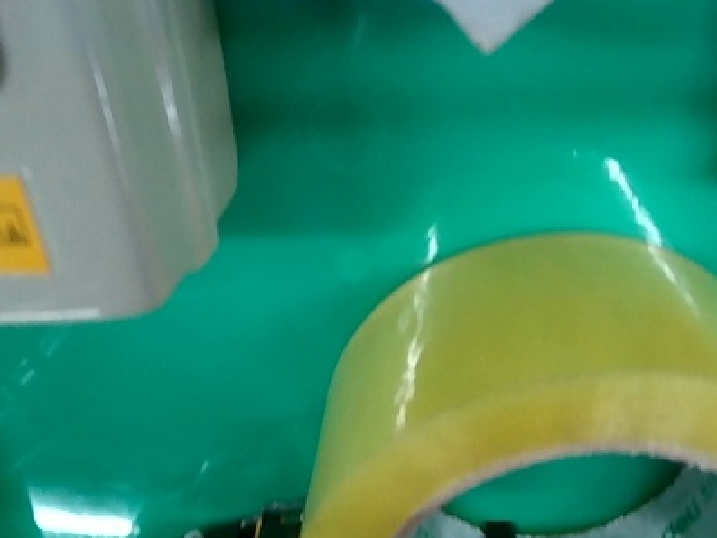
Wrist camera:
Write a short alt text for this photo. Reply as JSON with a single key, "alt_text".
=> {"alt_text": "A roll of yellowish packing tape and a grey casing with an orange label on a shiny green surface"}
At what distance from the camera does pixel [333, 287] appear? Reply in plain English.
=> Pixel [333, 287] has a depth from the camera of 15.6 cm.
I need the actual distance from the tape at [573, 351] to pixel [405, 495], not the on-screen one. Reply in plain English.
=> Pixel [405, 495] lies at a distance from the tape at [573, 351] of about 3.7 cm.
Which of the tape at [573, 351] and pixel [42, 20] is at the front, depth-wise? Reply in plain English.
=> Comparing the tape at [573, 351] with pixel [42, 20], the nearer to the camera is pixel [42, 20].
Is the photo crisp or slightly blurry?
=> Slightly blurry
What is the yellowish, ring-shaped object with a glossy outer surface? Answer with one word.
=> Tape
Where along the depth axis is pixel [405, 495], counting from the camera? Reply in plain English.
=> Pixel [405, 495] lies at roughly 11.5 cm from the camera.
